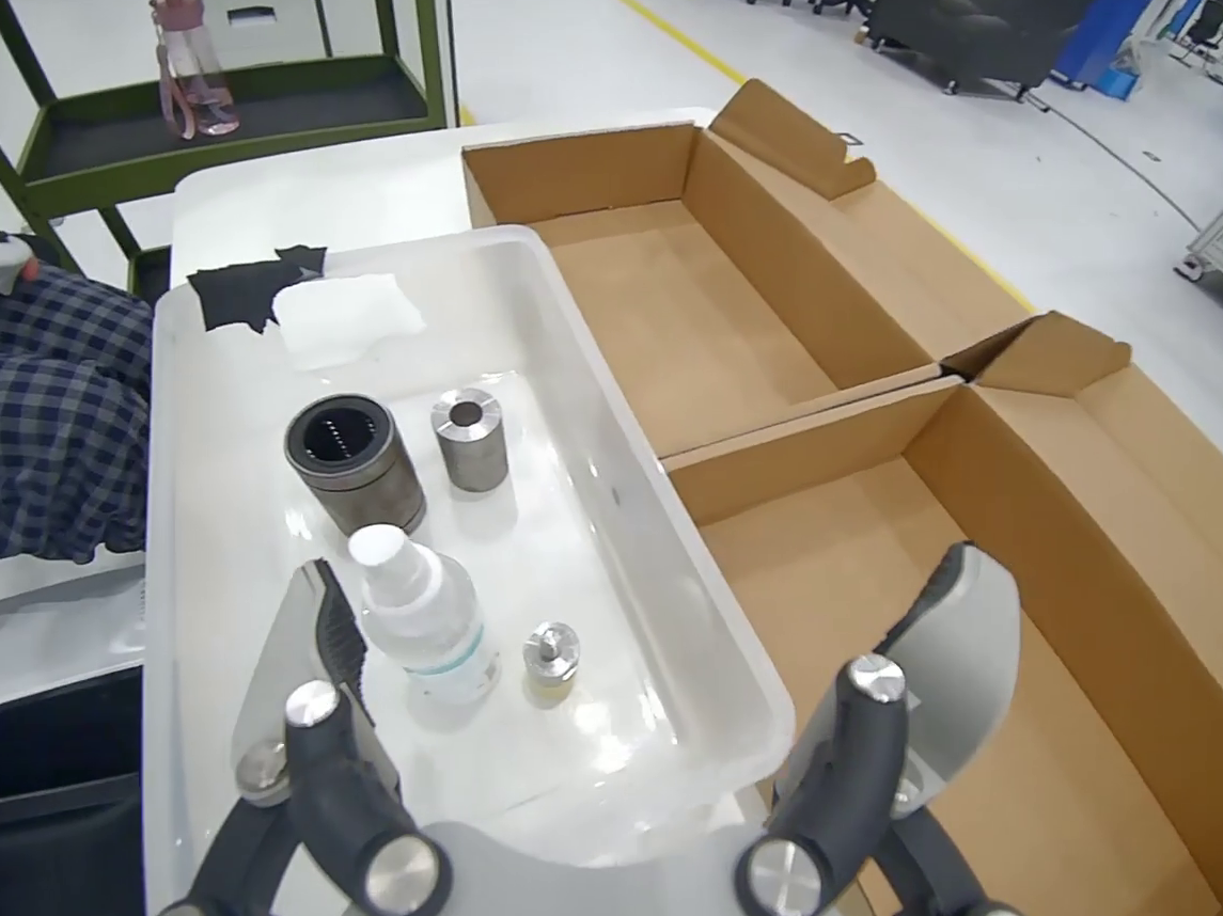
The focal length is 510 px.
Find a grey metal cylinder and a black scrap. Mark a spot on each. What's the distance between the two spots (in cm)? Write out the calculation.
Grey metal cylinder: pixel (473, 438), depth ≈ 27.2 cm
Black scrap: pixel (252, 290), depth ≈ 25.4 cm
Difference in the image plane ≈ 13.2 cm
Depth difference = 27.2 − 25.4 = 1.8 cm
Distance = √(difference in the image plane² + depth difference²) = √(13.2² + 1.8²) = 13.3 cm
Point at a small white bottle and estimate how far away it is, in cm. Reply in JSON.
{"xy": [422, 612], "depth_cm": 16.5}
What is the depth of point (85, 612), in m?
0.484
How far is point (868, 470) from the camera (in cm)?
34.2
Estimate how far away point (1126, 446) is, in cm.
37.8
